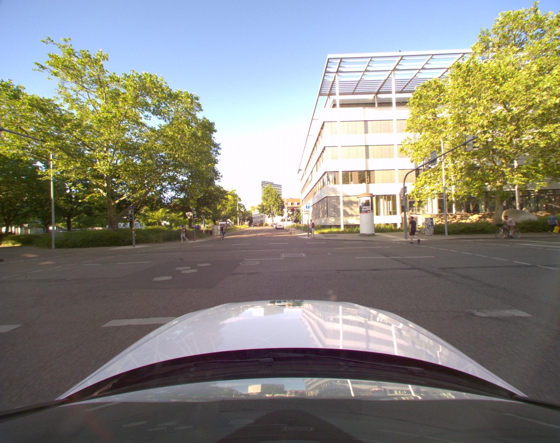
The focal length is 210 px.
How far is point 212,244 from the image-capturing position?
17.8 metres

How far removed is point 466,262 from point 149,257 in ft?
45.6

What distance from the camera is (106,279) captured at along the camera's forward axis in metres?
6.46

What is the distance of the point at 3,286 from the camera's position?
20.0 feet

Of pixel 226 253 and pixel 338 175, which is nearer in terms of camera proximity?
pixel 226 253

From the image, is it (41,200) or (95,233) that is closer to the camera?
(95,233)

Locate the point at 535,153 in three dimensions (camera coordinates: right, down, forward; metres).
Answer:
(26.24, -6.90, 21.85)

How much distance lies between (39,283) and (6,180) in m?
28.2

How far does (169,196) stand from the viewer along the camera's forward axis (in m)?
33.5

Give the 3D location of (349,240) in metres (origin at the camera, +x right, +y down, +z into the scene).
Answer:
(5.60, 1.70, 18.05)

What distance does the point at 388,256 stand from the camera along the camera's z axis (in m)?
8.90

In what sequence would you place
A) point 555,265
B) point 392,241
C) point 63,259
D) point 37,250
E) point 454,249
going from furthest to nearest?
1. point 37,250
2. point 392,241
3. point 63,259
4. point 454,249
5. point 555,265

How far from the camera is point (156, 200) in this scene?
92.2 feet

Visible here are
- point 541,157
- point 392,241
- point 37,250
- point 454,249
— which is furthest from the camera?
point 541,157

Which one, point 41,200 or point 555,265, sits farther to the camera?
point 41,200

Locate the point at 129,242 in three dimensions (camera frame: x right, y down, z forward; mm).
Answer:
(-14112, 1978, 19146)

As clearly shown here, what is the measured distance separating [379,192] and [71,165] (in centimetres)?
3433

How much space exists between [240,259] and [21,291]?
6.24 meters

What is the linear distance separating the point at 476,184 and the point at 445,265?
1852cm

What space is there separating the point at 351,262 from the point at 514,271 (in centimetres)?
437

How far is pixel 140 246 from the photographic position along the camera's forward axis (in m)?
18.5

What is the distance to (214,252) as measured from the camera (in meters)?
12.1

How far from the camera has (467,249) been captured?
411 inches
